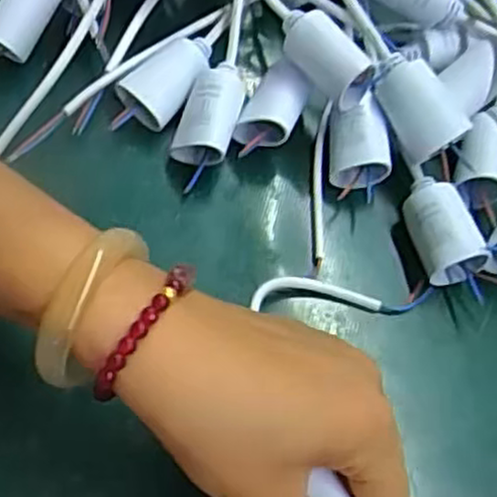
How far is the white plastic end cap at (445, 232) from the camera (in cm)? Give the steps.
Endpoints: (421, 177), (465, 280)
Real size: about 5.4 cm
Size in pixels = sqrt((465 - 421)^2 + (280 - 177)^2) = 112 px
Focal length: about 720 px
Depth = focal length * real size / size in pixels = 720 * 5.4 / 112 = 34.7 cm
